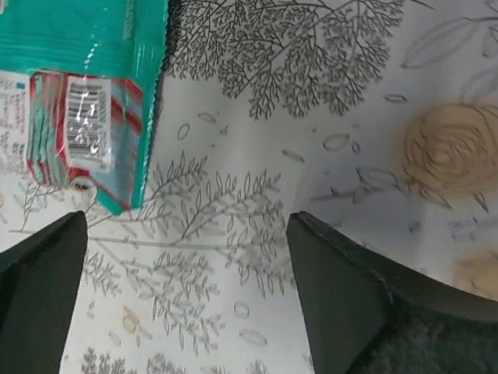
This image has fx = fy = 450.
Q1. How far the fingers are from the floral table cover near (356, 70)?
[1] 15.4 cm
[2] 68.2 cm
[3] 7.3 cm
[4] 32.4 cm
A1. 3

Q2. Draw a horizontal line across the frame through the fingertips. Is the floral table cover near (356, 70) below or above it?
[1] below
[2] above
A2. 2

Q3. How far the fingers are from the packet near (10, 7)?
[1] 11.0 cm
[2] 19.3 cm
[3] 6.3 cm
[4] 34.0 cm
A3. 1

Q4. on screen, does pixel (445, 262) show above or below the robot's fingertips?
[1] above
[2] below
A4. 2

